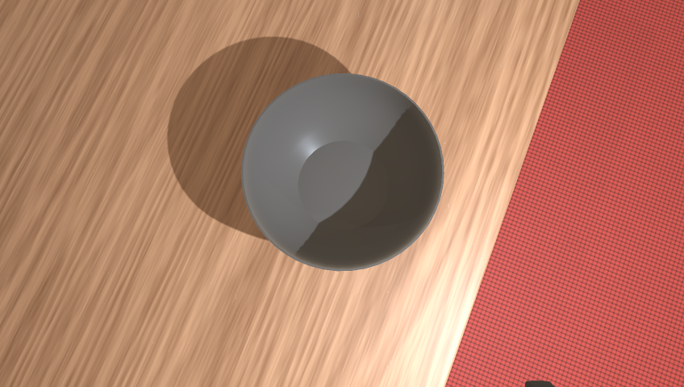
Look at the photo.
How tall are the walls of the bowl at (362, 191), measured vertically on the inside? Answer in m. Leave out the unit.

0.07

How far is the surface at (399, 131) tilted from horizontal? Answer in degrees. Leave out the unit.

54

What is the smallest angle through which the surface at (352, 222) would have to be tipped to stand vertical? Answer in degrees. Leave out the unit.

90

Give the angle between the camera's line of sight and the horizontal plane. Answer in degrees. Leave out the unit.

80

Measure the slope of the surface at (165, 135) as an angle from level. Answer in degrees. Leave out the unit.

0

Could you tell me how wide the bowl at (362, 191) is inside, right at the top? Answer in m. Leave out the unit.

0.18

